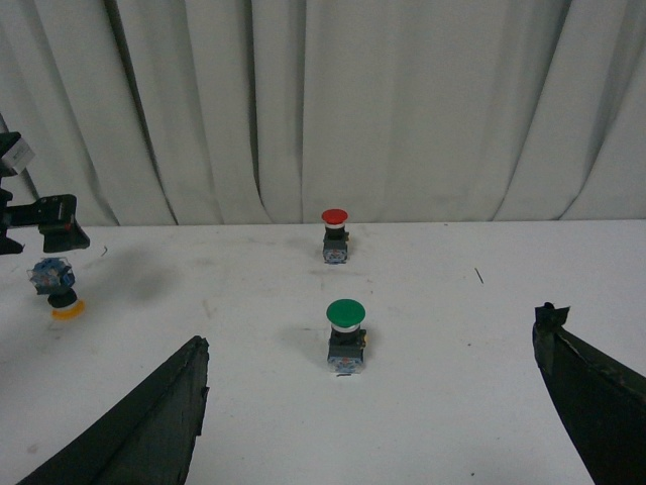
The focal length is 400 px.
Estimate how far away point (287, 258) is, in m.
0.62
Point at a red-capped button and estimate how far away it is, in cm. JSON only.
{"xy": [333, 216], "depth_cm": 57.8}
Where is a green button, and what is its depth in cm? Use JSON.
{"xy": [346, 313], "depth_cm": 39.1}
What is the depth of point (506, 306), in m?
0.51
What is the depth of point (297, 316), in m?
0.51
